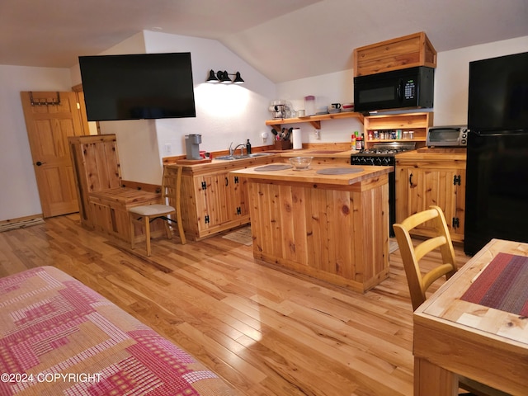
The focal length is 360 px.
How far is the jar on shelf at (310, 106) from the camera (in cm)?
521.9
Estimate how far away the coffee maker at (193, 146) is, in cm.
439.5
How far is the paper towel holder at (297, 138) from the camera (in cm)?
544.9
